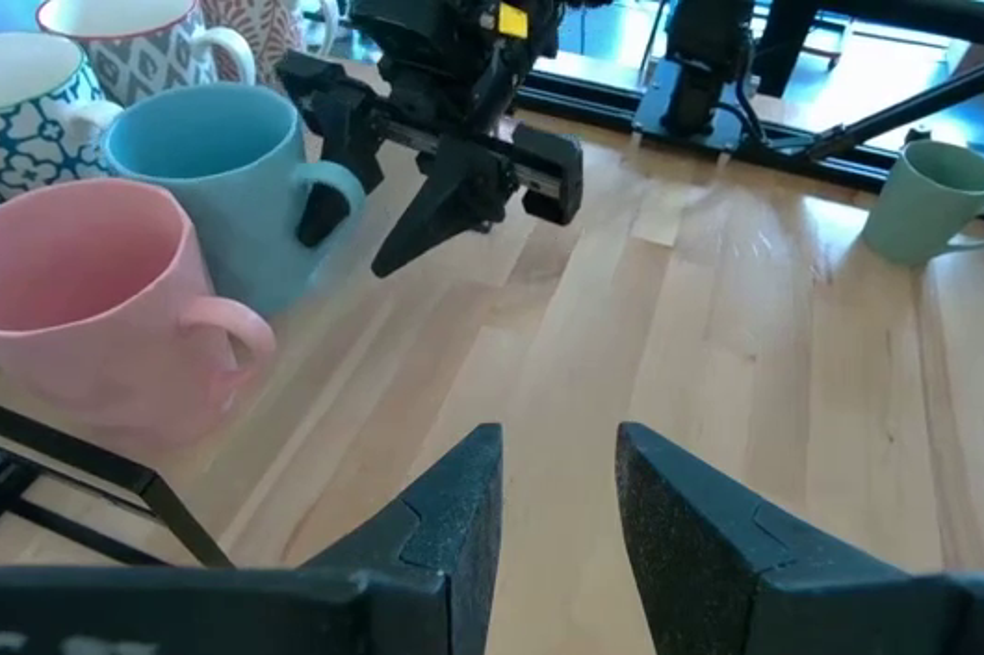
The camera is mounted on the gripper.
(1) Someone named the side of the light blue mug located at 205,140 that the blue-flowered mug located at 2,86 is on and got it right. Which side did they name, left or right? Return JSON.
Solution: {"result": "left"}
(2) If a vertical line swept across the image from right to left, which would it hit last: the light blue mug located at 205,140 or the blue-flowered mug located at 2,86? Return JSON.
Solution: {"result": "the blue-flowered mug"}
